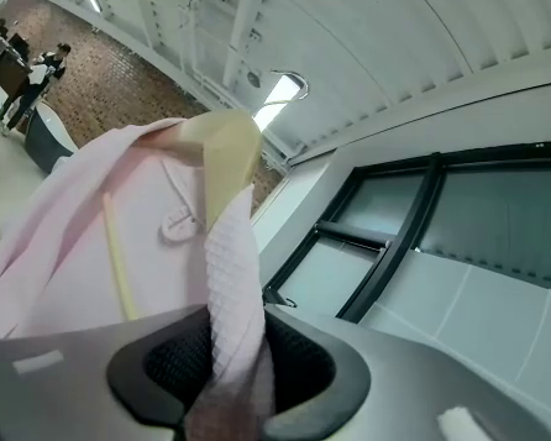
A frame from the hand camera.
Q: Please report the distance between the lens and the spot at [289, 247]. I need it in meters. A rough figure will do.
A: Roughly 1.91 m.
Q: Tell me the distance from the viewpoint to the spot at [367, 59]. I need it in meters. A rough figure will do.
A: Close to 1.18 m.
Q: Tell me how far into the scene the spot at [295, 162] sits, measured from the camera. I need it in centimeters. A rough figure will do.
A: About 298 cm from the camera.
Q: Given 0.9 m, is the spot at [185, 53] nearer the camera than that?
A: No.
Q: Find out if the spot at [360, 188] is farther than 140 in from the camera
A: No.
